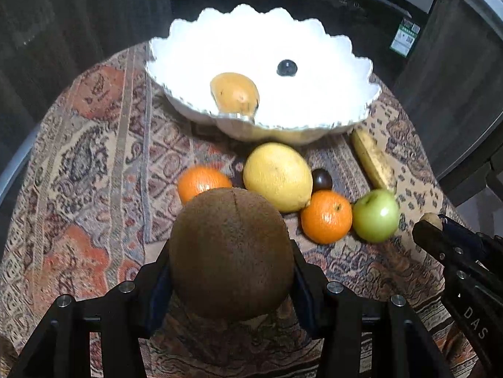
| the brown kiwi at pixel (232, 261) width estimate (millimetres) | 52 |
| closest to lens, the white scalloped bowl or the patterned orange cloth | patterned orange cloth |
| closer to viewer the lemon at pixel (277, 172) vs the brown kiwi at pixel (232, 261) | brown kiwi |
